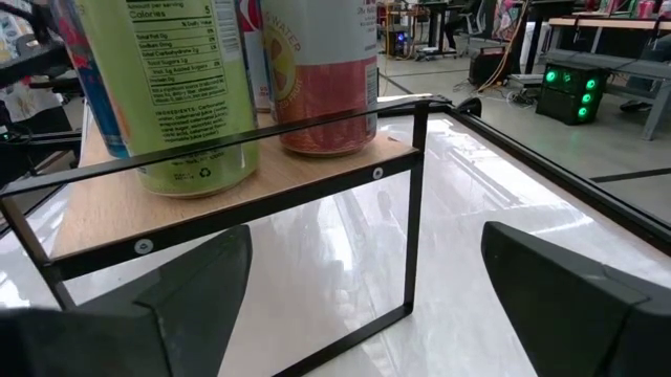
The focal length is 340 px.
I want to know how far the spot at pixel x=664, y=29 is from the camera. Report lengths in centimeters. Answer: 283.7
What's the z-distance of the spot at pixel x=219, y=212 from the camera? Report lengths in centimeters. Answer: 16.7
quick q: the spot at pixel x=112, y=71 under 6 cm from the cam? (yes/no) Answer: no
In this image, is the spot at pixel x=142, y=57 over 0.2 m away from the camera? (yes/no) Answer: no
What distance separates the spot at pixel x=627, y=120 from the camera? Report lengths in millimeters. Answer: 3244
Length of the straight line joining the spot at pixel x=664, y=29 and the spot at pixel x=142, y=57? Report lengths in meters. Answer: 4.133
